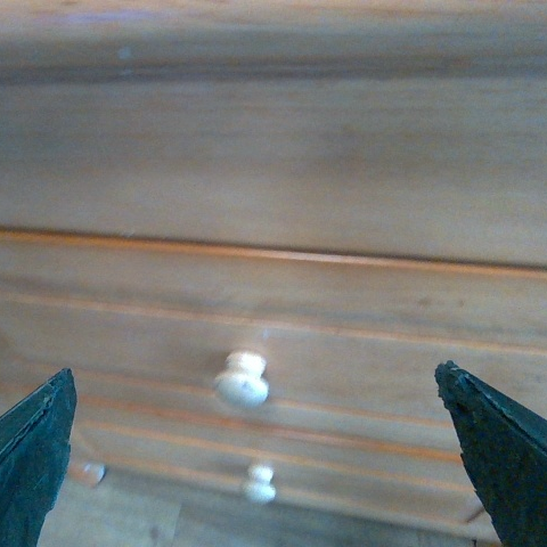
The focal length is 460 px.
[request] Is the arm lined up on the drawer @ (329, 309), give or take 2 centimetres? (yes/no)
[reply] No
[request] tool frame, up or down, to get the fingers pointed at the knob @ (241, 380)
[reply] In the tool frame, the vertical direction toward the knob @ (241, 380) is down.
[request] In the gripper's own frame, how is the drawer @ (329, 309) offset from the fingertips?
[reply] In the end effector's own frame, reaching the drawer @ (329, 309) takes a move of 3.4 centimetres right, 2.4 centimetres down and 6.5 centimetres forward.
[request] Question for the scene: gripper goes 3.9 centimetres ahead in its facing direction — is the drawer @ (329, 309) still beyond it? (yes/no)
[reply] Yes
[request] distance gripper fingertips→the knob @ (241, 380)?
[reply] The knob @ (241, 380) is located 10.4 centimetres from the end effector's fingertips.
